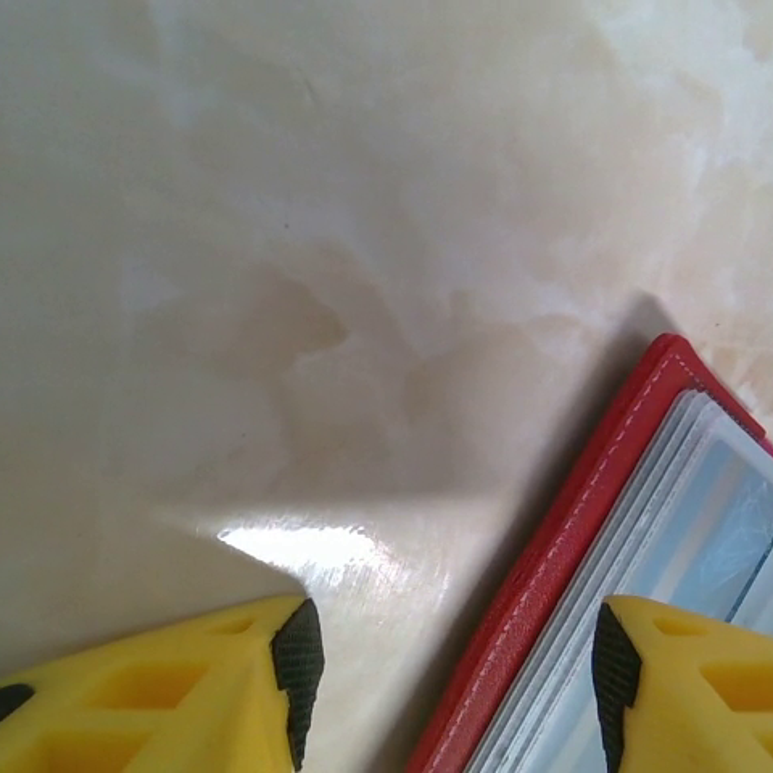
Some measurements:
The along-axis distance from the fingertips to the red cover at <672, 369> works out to 3.4 cm.
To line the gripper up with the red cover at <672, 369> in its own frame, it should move 3.9 cm to the right and 2.6 cm up.
